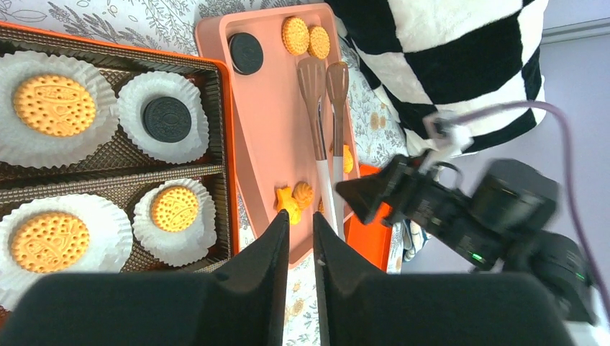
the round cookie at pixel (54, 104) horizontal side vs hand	Left
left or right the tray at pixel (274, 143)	Left
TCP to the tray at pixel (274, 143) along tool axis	9 inches
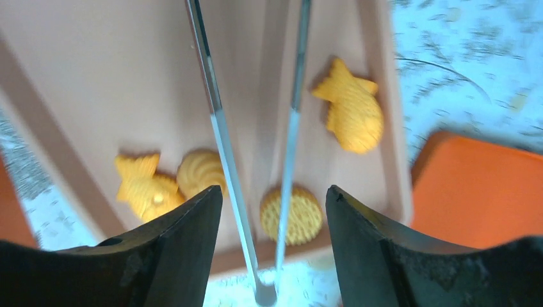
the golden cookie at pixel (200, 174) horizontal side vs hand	Left
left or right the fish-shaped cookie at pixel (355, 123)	Right
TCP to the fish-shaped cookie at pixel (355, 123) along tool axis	2 inches
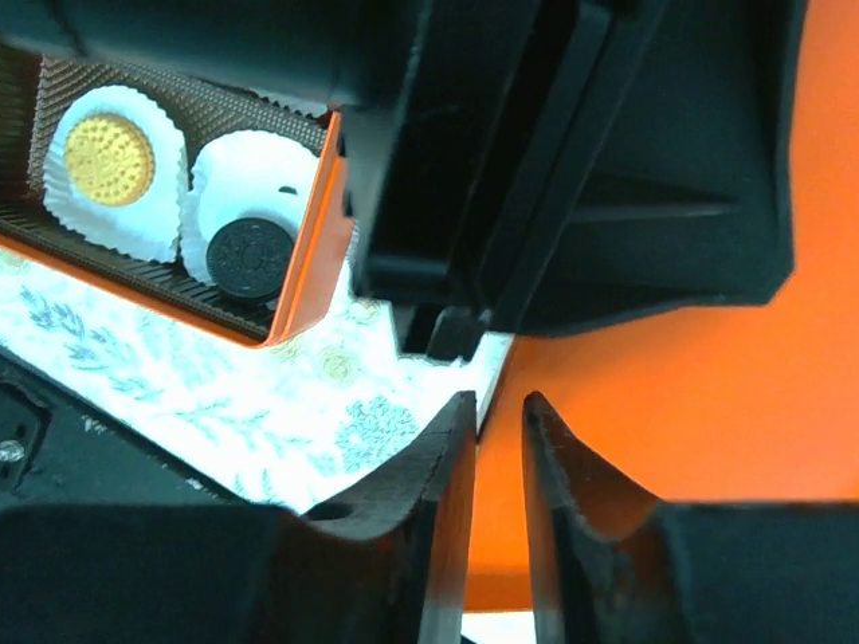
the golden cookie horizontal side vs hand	Left
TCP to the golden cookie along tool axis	8 inches
